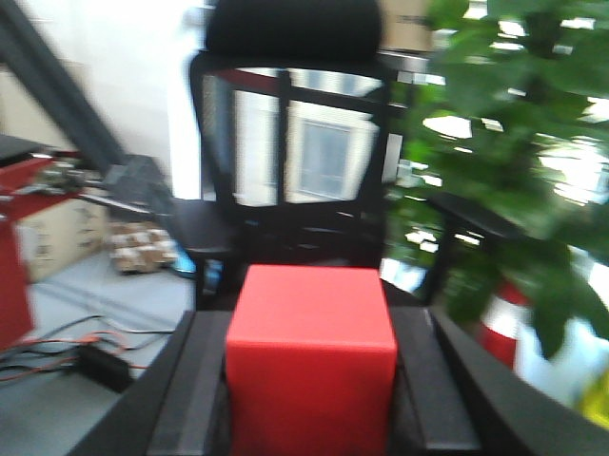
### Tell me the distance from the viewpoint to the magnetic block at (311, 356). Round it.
8 cm

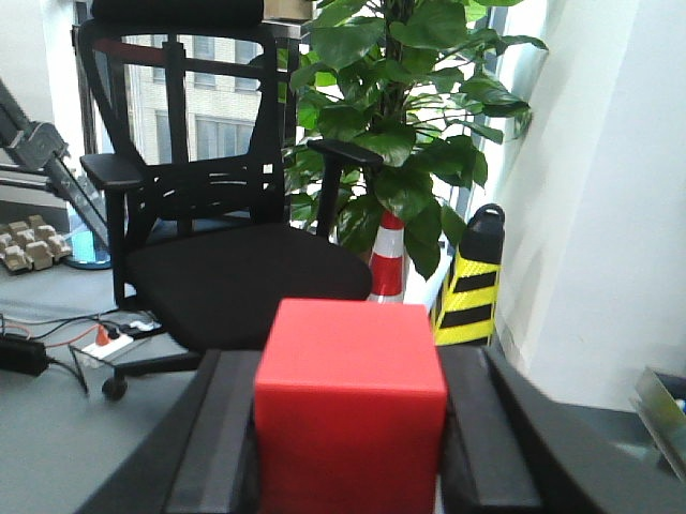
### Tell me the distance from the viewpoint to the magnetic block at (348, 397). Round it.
8 cm

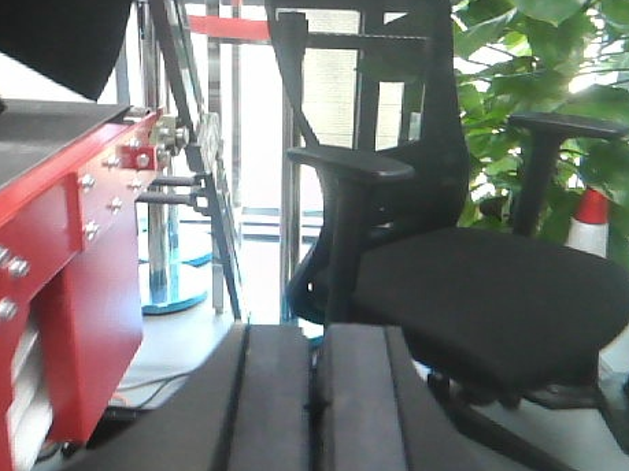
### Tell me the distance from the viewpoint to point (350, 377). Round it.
10 cm

